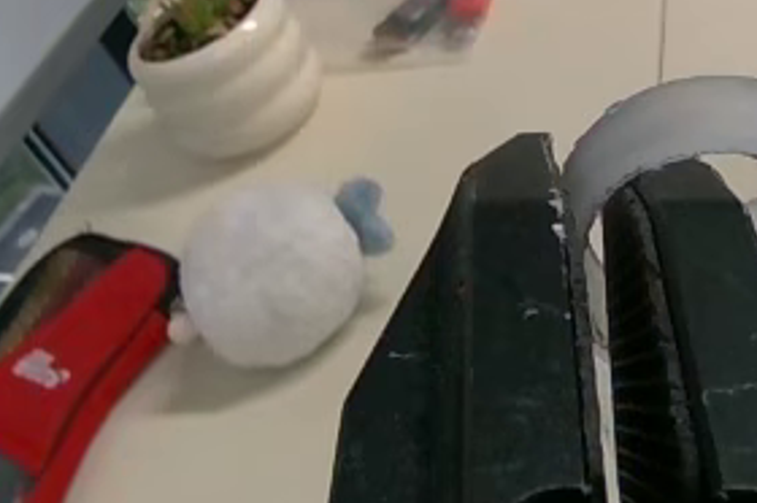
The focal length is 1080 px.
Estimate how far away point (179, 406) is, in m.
0.470
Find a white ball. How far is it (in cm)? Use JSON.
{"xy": [271, 274], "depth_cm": 44.0}
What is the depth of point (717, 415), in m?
0.064
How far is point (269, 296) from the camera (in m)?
0.439
